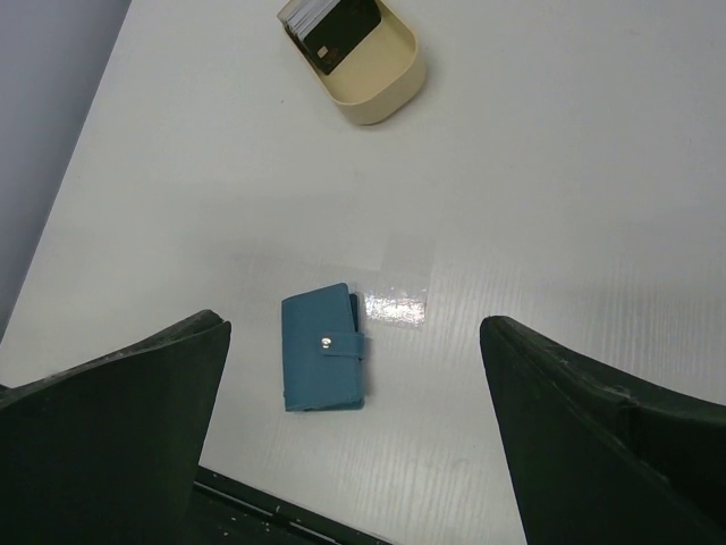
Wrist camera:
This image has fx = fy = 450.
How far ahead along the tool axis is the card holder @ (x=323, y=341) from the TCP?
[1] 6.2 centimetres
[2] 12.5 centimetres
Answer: 2
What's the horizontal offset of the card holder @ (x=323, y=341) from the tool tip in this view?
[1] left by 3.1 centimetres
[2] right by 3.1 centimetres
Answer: 1
